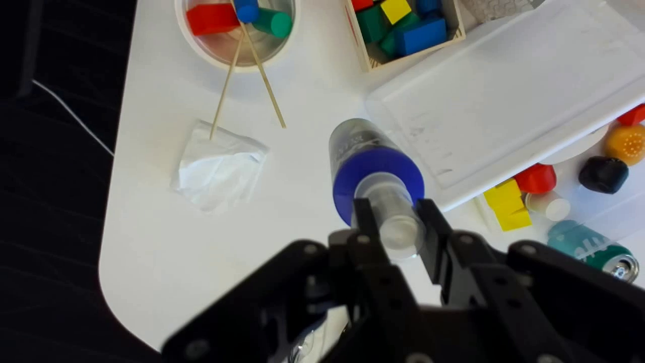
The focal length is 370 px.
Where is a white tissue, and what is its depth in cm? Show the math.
Pixel: (222, 160)
Opposite edges: (203, 210), (233, 133)
Size in the image = √((233 - 203)² + (210 - 133)²) = 83 px
Actual size ≈ 13.1 cm
Depth = focal length · actual size / size in the image = 370 · 13.1 / 83 = 58.4 cm
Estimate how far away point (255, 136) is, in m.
0.56
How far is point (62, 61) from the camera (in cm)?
118.6
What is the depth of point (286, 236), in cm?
60.4
